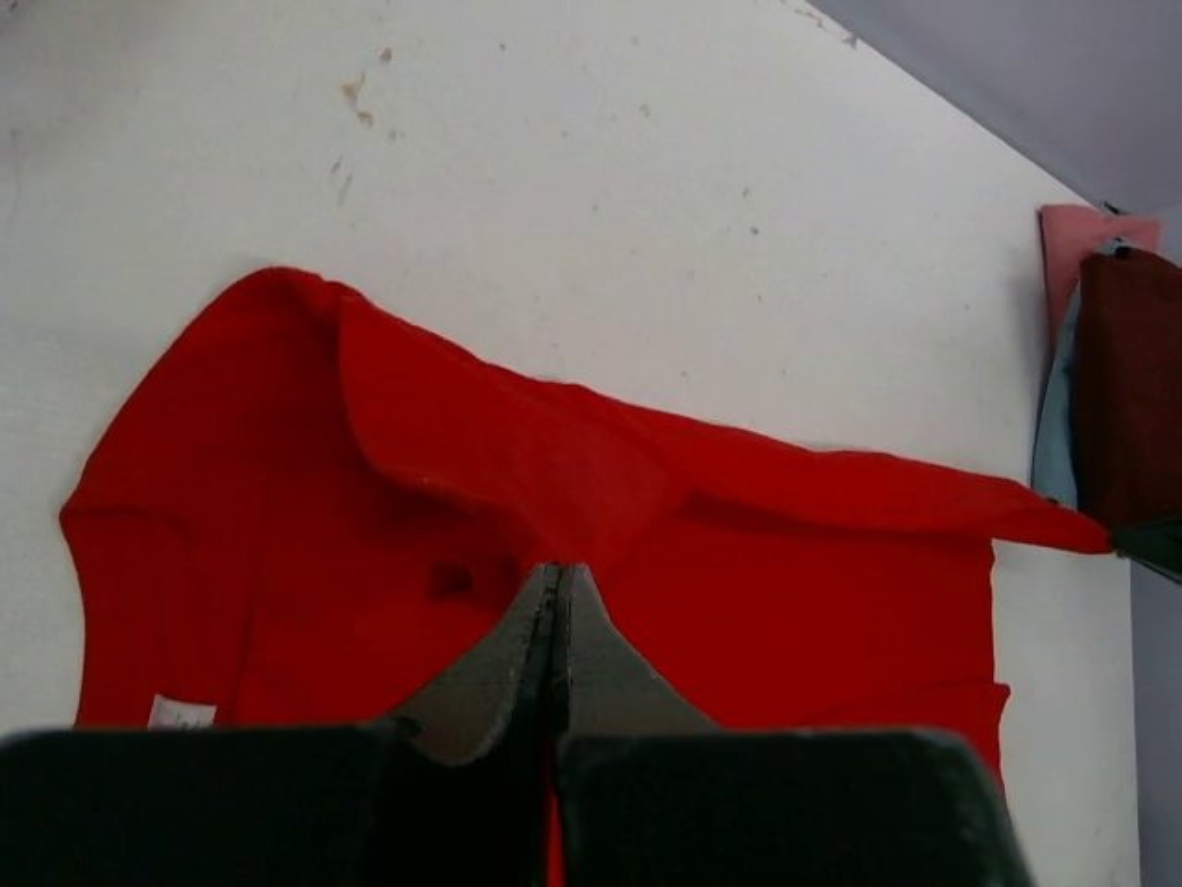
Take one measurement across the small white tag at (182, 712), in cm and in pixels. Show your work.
Real span ≈ 2.3 cm
Edges: (152, 711), (213, 714)
Span in pixels = √((213 - 152)² + (714 - 711)²) = 61 px
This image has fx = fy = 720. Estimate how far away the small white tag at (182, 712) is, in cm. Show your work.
Depth = focal length · real span / span in pixels = 720 · 2.3 / 61 = 27.1 cm
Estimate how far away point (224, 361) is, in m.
0.31
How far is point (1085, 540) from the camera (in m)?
0.53
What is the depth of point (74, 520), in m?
0.28
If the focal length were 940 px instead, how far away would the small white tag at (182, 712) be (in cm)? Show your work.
Depth = focal length · real span / span in pixels = 940 · 2.3 / 61 = 35.4 cm
